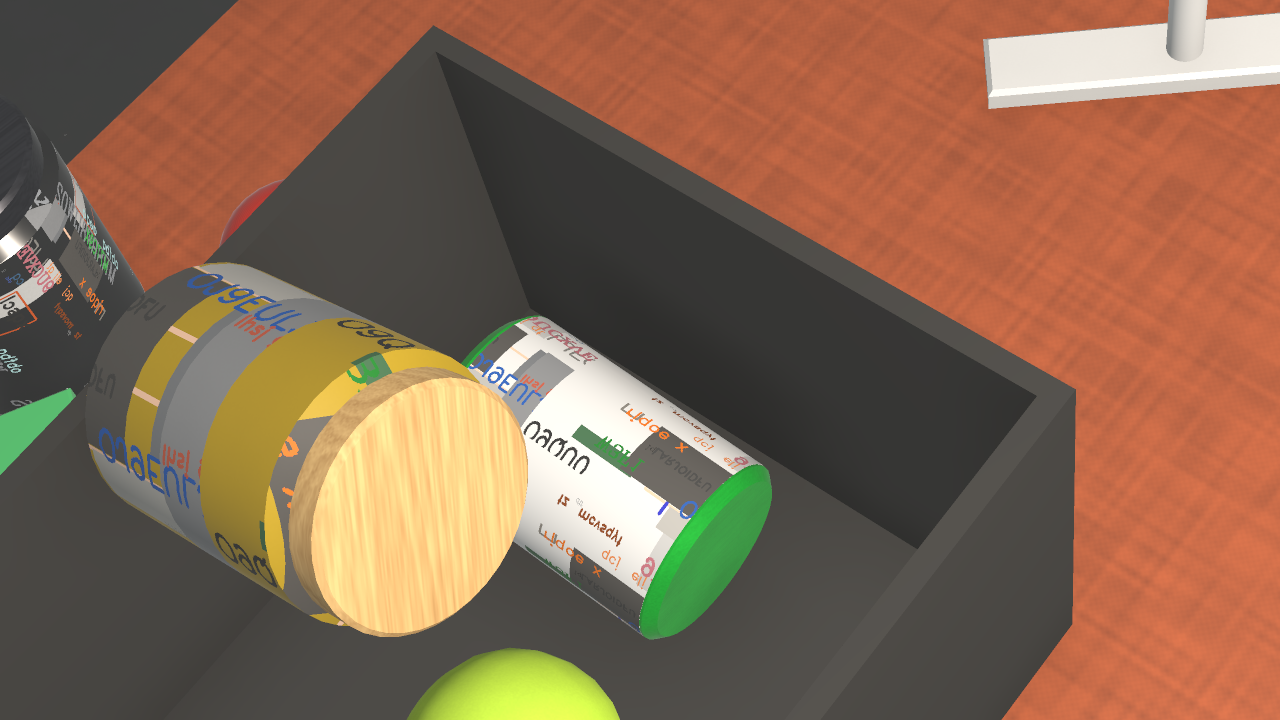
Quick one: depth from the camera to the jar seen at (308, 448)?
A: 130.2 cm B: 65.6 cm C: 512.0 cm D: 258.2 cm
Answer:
B: 65.6 cm
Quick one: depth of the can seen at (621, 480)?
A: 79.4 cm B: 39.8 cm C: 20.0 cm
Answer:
A: 79.4 cm
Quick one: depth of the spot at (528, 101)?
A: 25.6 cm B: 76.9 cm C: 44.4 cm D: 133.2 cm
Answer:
B: 76.9 cm
